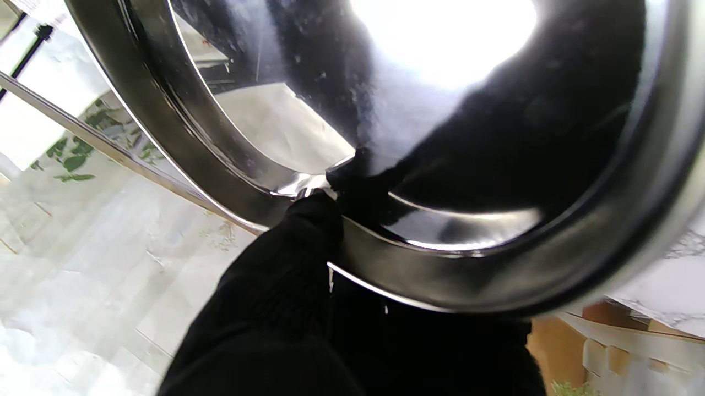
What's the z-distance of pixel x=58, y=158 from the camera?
35.3 inches.

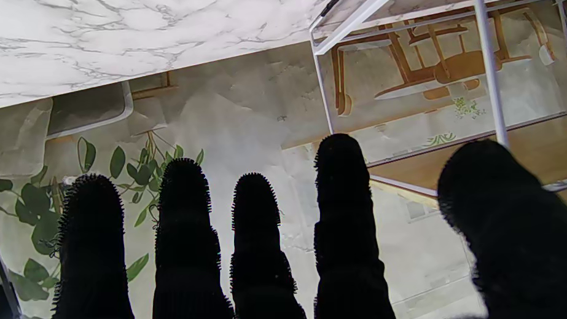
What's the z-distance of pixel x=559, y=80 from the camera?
33.5 inches.

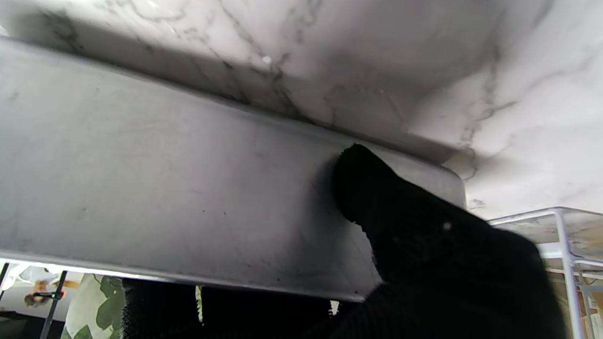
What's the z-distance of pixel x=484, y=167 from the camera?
5.1 inches.

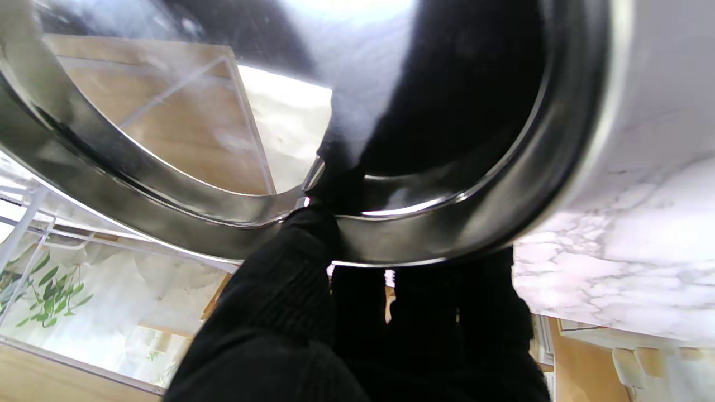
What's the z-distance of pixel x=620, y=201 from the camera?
4.5 inches.

